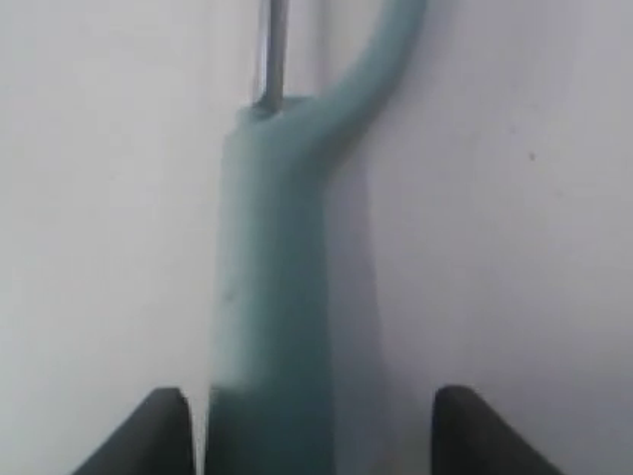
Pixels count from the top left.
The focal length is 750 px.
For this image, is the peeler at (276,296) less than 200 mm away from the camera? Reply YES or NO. YES
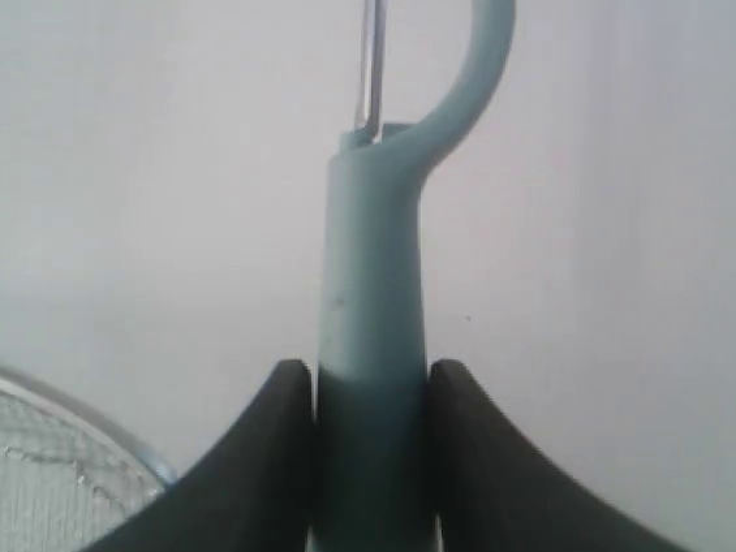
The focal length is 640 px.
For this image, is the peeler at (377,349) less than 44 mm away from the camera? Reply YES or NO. NO
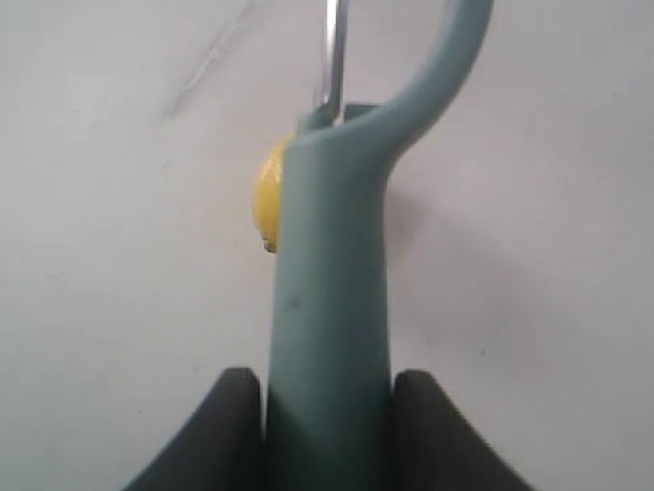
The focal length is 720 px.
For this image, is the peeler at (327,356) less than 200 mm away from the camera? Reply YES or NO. YES
